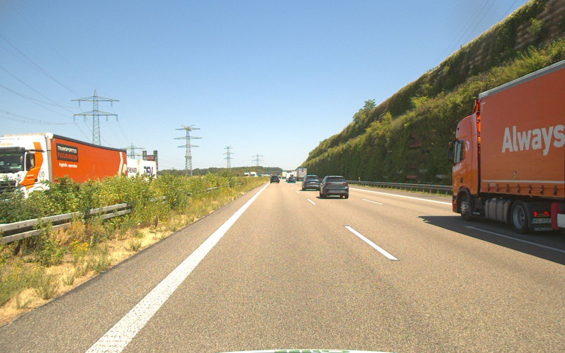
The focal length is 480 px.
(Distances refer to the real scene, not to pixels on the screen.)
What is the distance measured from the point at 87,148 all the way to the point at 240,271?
2646cm

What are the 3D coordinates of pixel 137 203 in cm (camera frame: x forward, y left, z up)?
(1359, 427, -80)

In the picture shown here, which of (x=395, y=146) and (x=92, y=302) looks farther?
(x=395, y=146)

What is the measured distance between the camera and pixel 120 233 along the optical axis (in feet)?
40.3

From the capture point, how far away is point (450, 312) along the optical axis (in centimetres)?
542

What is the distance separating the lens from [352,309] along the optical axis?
544cm

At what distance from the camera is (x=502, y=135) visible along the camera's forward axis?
1382cm

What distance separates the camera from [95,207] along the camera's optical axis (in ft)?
37.9

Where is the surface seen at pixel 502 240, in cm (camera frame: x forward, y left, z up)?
(1136, -515, -153)

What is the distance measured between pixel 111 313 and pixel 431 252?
6494 mm

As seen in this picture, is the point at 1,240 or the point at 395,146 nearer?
the point at 1,240

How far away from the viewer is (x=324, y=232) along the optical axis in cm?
1292

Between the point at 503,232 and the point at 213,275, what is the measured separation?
8815 millimetres

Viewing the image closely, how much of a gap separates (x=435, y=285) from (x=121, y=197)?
377 inches

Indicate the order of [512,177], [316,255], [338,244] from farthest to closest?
[512,177]
[338,244]
[316,255]

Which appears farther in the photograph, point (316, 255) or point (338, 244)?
point (338, 244)

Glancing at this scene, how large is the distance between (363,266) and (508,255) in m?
3.26

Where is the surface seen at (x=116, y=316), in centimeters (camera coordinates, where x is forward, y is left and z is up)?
(518, 187, -148)

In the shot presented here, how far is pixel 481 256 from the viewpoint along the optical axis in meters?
9.09

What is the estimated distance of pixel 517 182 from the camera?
13.0 metres

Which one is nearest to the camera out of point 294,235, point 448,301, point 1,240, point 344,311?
point 344,311

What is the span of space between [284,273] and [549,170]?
7752mm

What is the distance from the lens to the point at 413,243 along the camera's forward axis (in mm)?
10808
